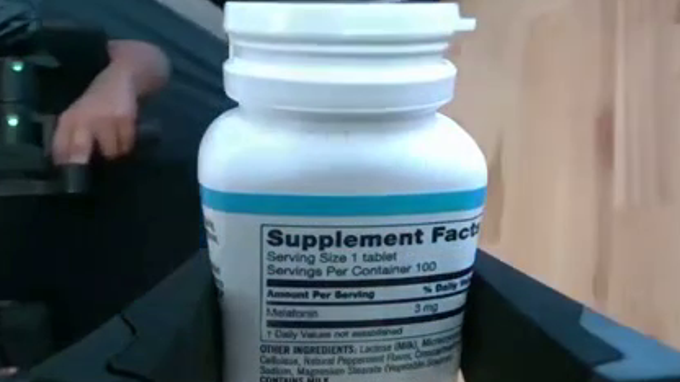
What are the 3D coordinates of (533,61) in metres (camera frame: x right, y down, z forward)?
(0.187, -0.127, 0.533)

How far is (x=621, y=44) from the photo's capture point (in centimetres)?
46.5

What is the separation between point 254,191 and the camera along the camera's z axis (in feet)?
0.264

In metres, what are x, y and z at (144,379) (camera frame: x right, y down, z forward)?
(-0.023, 0.022, 0.060)

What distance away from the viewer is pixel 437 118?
88mm

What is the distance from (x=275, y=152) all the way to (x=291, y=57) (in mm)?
15

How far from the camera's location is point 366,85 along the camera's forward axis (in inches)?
3.11

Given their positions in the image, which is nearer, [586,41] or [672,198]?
[672,198]

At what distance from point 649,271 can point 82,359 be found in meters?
0.395

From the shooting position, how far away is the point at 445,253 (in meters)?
0.087

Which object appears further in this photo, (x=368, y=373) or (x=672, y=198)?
(x=672, y=198)

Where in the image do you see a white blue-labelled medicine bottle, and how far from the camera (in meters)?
(342,232), 0.082 meters

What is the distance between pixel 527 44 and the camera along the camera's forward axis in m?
0.548

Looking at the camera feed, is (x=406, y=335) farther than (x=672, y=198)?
No

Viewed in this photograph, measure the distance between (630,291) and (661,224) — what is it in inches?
1.99

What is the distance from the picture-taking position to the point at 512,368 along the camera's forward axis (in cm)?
8.2

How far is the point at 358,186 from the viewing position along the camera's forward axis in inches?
3.19

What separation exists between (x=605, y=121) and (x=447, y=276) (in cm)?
41.5
